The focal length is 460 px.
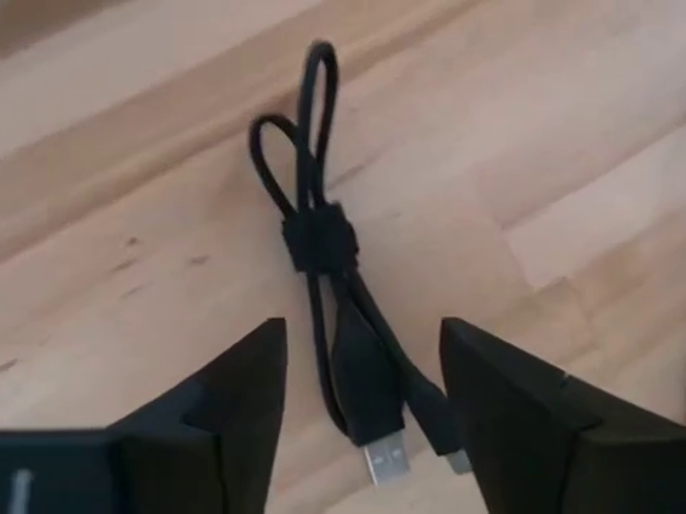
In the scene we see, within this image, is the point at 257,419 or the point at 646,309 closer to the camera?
the point at 257,419

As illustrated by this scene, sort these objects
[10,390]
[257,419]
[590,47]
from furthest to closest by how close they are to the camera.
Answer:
1. [590,47]
2. [10,390]
3. [257,419]

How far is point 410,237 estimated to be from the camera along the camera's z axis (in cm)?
14.7

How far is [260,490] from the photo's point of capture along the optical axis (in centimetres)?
8.0

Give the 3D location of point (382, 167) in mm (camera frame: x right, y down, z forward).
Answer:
(12, -28, 147)

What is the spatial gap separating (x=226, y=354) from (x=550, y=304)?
0.371ft

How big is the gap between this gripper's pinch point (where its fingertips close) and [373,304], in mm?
29

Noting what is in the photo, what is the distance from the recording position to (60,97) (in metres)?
0.134

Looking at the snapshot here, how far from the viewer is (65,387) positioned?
133mm

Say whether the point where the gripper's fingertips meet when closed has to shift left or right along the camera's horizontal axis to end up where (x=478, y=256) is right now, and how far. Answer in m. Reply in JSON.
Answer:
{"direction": "right", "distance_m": 0.037}

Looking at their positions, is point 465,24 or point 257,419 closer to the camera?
point 257,419

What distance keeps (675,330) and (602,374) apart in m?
0.030

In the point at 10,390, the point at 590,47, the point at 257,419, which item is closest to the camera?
the point at 257,419

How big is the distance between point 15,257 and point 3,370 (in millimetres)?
34

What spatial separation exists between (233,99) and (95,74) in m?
0.042

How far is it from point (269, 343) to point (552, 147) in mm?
118

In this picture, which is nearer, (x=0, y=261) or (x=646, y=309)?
(x=0, y=261)

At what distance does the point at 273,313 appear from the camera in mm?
142

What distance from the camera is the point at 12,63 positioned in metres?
0.132

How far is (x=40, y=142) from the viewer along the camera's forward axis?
5.25 inches

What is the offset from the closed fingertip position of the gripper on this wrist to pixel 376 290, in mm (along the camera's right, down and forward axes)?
(4, -10, 36)

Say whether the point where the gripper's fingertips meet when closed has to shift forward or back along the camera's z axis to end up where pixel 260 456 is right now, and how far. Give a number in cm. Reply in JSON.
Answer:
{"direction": "back", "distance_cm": 3.1}

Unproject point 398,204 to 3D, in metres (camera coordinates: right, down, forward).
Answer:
(0.017, -0.016, 0.147)

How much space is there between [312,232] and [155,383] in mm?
66

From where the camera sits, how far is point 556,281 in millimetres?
153

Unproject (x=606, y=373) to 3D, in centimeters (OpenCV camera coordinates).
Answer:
(8.7, 3.9, 15.5)

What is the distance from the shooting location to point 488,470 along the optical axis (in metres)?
0.084
